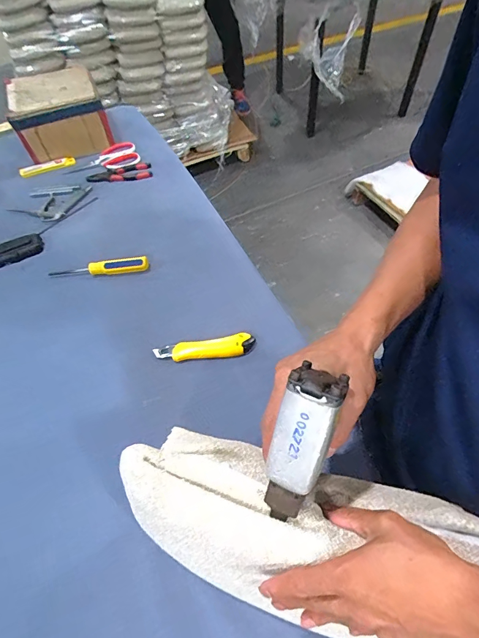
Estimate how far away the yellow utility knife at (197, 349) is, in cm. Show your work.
Opposite edges: (156, 358), (255, 341)
Actual size across the view ≈ 16.8 cm
Size in the image = √((255 - 156)² + (358 - 341)²) = 100 px
Focal length ≈ 370 px
Distance from the camera = focal length × actual size / size in the image = 370 × 16.8 / 100 = 62.2 cm
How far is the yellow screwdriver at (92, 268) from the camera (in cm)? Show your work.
Opposite edges: (48, 275), (149, 263)
Actual size across the view ≈ 20.1 cm
Size in the image = √((149 - 48)² + (275 - 263)²) = 102 px
Distance from the camera = focal length × actual size / size in the image = 370 × 20.1 / 102 = 72.9 cm
